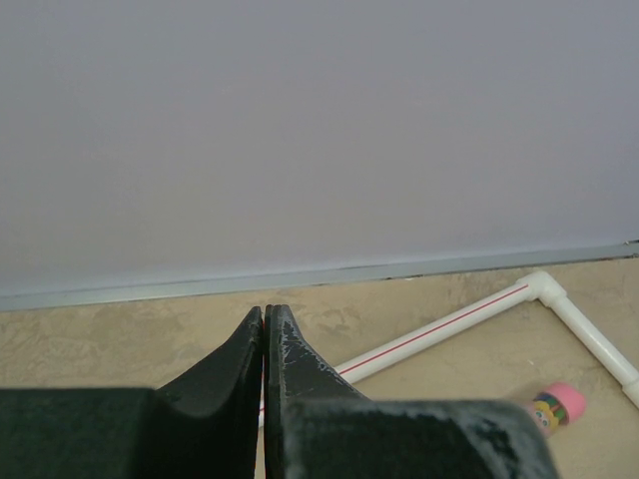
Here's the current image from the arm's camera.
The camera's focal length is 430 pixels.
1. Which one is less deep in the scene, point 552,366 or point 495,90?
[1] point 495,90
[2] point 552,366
1
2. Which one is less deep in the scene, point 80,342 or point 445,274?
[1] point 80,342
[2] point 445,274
1
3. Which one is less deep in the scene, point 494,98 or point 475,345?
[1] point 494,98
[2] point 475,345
1
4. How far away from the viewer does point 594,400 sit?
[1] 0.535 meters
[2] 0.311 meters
1
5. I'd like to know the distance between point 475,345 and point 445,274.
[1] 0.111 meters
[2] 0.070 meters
1
